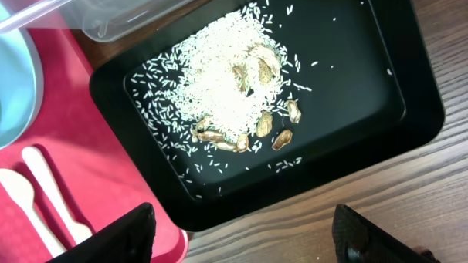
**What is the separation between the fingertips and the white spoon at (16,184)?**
approx. 33.2 centimeters

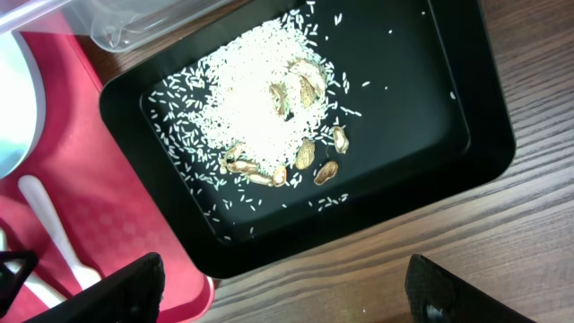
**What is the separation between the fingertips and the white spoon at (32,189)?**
approx. 30.1 centimeters

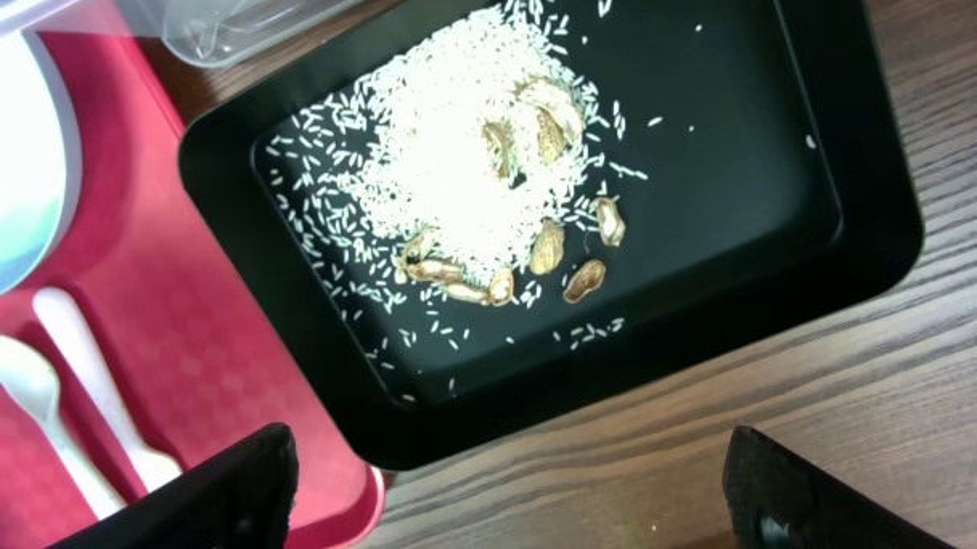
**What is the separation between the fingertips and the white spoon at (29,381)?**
approx. 33.2 centimeters

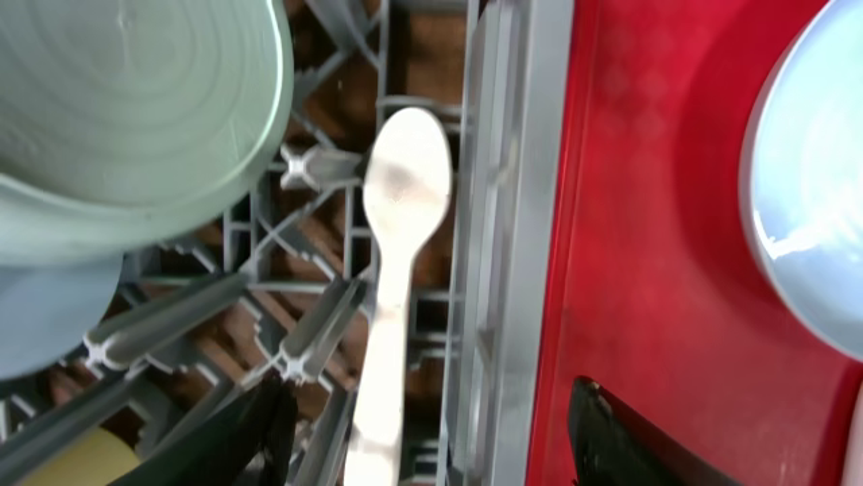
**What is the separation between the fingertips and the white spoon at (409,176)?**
approx. 9.0 centimeters

